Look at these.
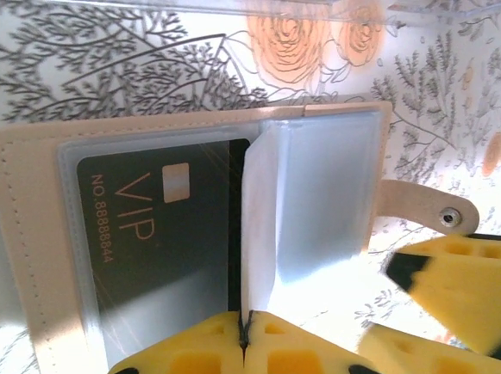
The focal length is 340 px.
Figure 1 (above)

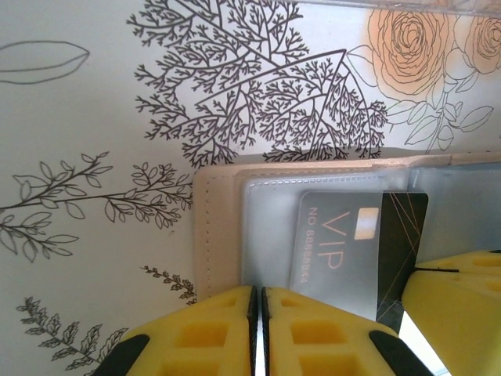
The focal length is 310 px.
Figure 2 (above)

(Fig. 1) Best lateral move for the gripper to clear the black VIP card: right.
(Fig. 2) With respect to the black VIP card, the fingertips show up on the left side of the frame.
